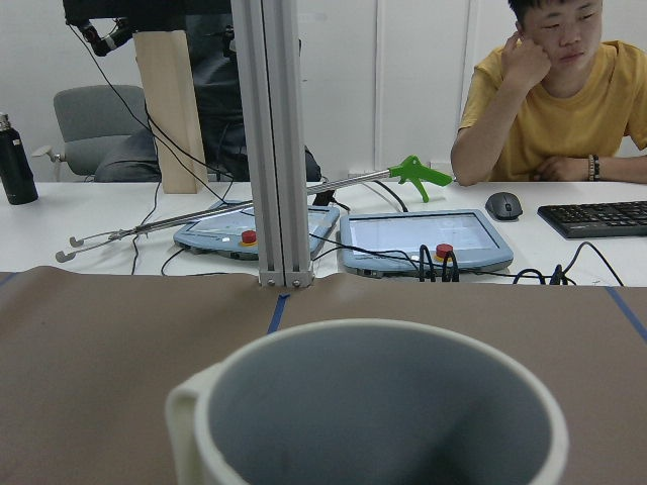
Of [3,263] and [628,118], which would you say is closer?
[3,263]

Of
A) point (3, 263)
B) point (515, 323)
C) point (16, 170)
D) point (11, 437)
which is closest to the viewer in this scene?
point (11, 437)

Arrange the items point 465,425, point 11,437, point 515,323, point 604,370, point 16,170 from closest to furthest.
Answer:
point 465,425, point 11,437, point 604,370, point 515,323, point 16,170

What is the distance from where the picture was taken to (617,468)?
35.4 centimetres

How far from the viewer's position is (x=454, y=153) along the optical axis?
119.3 centimetres

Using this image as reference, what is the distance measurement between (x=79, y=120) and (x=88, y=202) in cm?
133.6

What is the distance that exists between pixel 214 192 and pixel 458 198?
62.3 cm

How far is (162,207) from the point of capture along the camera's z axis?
1150 mm

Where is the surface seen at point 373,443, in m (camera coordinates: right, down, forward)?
(0.016, 0.065, 0.150)

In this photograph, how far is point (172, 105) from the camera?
3.770ft

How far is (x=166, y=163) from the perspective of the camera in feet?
3.952

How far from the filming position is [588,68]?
44.85 inches

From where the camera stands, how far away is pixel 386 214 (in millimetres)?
982

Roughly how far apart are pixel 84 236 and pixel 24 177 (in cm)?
35.0

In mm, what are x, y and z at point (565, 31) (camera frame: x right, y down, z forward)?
(526, -457, 1017)

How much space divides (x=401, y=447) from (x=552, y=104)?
1.262m

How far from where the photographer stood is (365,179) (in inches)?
42.92

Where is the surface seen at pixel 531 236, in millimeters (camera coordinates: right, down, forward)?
(413, -8, 936)

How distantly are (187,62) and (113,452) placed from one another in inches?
39.73

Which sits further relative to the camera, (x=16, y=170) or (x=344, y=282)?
(x=16, y=170)

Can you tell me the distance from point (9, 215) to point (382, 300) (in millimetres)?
1025

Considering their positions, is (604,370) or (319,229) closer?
(604,370)

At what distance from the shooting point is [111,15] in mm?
1072
